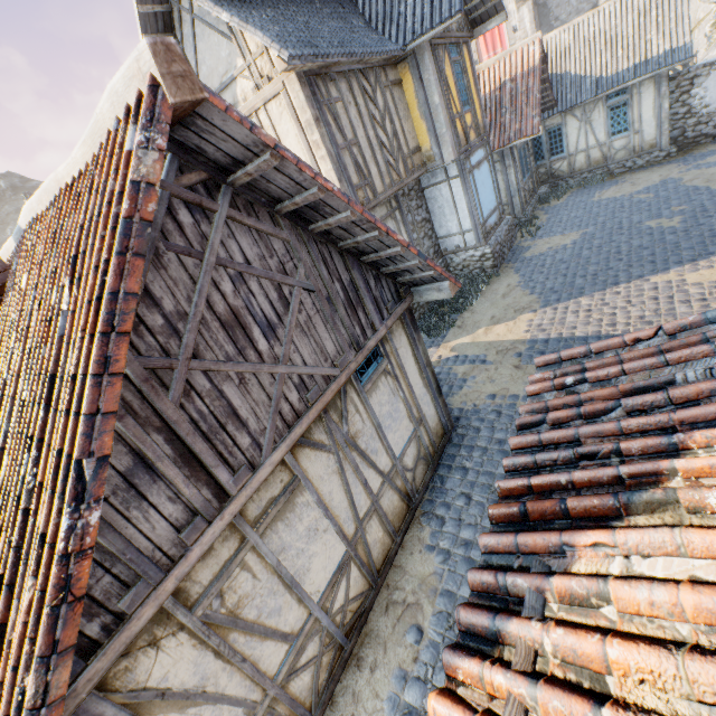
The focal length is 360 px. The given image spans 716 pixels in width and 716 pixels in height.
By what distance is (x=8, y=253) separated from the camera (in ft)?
17.2

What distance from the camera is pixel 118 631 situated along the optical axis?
239cm

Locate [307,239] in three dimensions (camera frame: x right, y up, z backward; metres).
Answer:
(-0.54, 1.26, -3.83)

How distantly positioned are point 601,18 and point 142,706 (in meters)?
24.7

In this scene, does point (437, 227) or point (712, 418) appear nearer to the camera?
point (712, 418)

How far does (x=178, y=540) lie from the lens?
274cm

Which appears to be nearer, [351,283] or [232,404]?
[232,404]

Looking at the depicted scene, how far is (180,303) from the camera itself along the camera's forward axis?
9.20 feet

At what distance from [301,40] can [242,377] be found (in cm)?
736

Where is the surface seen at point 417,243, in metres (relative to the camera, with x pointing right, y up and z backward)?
(2.00, 3.83, -11.97)

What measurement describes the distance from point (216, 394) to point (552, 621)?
2.64 m

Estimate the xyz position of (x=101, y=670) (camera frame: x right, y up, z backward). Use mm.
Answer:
(-1647, -2006, -2297)

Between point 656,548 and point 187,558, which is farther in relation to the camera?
point 187,558

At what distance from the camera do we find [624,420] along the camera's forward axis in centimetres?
197

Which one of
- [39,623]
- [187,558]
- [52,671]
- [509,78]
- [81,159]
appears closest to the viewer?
[52,671]

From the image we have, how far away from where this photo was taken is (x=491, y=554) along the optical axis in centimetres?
191

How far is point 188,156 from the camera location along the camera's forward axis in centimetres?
284

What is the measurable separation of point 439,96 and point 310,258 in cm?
932

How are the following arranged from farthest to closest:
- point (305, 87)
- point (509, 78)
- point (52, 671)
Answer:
point (509, 78), point (305, 87), point (52, 671)

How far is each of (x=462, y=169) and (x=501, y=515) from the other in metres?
11.9

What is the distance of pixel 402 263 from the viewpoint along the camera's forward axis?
15.3ft

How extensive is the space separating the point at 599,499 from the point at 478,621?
2.66 feet

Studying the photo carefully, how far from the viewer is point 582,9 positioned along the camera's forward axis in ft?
126
